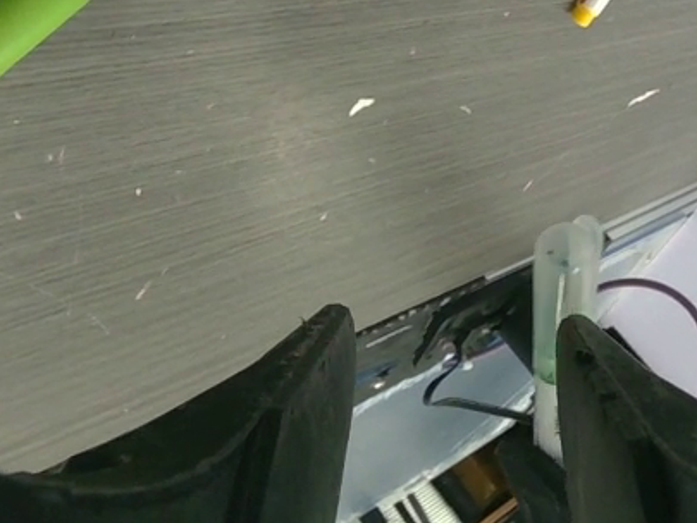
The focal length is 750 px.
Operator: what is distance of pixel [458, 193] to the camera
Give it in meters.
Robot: 0.380 m
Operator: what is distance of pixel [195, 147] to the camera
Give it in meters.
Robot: 0.242 m
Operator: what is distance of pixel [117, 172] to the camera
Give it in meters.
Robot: 0.232 m
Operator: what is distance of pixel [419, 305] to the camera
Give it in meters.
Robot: 0.483 m
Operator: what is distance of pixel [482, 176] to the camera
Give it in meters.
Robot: 0.381 m
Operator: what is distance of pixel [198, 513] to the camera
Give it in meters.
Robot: 0.064 m
